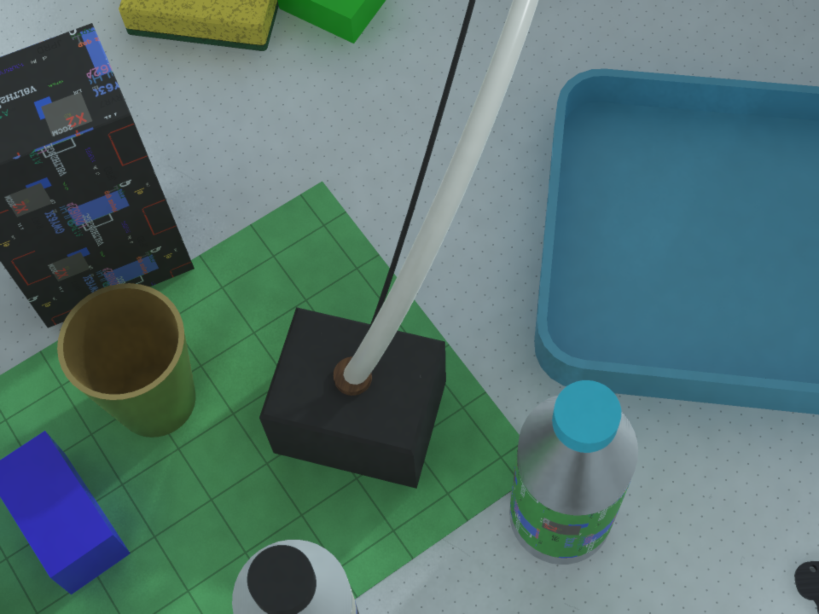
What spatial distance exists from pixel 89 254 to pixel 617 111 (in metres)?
0.348

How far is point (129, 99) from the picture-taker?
0.848 metres

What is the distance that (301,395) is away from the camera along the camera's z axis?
2.246 feet

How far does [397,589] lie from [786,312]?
28.5cm

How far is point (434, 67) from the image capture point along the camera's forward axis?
85.1 cm

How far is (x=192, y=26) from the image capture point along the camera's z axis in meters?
0.849

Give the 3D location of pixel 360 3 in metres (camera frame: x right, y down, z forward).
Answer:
(-0.032, -0.201, 0.842)

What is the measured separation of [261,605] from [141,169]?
0.248m

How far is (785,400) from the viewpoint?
725 millimetres

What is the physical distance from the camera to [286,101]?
84.3cm

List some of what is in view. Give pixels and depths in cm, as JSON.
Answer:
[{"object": "cup", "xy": [130, 357], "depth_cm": 74.4}, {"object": "block", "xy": [58, 514], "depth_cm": 68.4}]

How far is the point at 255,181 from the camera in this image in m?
0.818

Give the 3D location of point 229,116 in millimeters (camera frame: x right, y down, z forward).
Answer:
(-119, -126, 840)

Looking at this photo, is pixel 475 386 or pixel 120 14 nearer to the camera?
pixel 475 386

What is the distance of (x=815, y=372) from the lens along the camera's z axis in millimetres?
746

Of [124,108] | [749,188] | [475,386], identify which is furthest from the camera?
[749,188]

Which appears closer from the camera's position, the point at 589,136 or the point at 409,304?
the point at 409,304

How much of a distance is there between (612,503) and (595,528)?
0.116 feet
